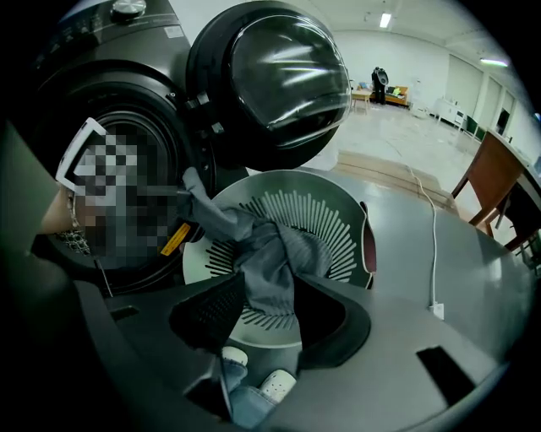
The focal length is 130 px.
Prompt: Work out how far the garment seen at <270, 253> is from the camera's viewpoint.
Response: 32.4 cm.

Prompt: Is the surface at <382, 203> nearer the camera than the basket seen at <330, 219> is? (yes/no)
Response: No.

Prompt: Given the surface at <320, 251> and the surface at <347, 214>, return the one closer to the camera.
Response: The surface at <347, 214>.

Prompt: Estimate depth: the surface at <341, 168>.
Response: 81.2 cm.

